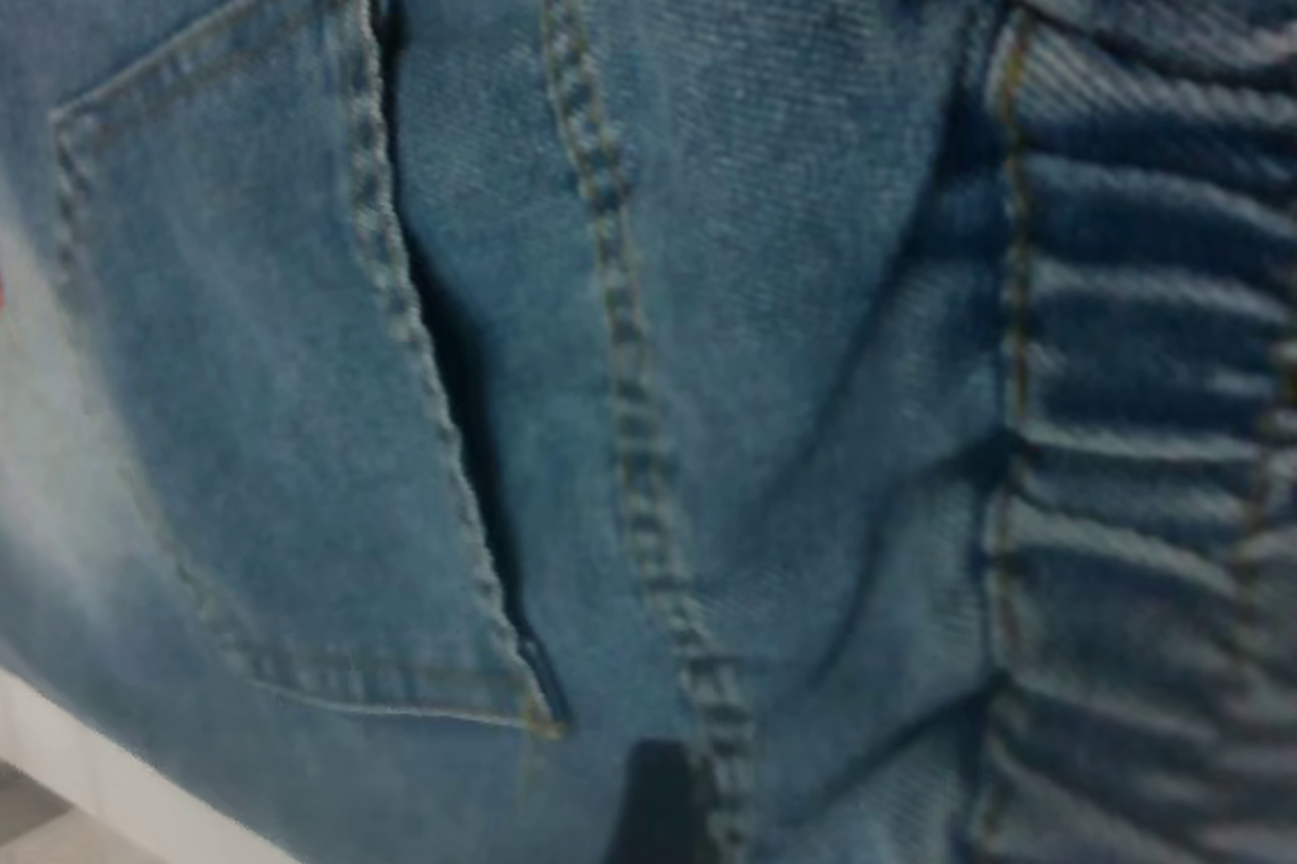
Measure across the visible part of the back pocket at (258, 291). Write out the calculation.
Actual size ≈ 12.4 cm
Opposite edges: (191, 25), (363, 708)
Apparent size = √((363 − 191)² + (708 − 25)²) = 704 px
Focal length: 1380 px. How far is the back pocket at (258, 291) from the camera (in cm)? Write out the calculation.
Distance = focal length × actual size ÷ apparent size = 1380 × 12.4 ÷ 704 = 24.3 cm
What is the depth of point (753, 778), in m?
0.17
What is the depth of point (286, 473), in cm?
24.9
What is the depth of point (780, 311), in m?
0.15
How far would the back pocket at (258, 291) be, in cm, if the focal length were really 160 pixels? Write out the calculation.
Distance = focal length × actual size ÷ apparent size = 160 × 12.4 ÷ 704 = 2.8 cm
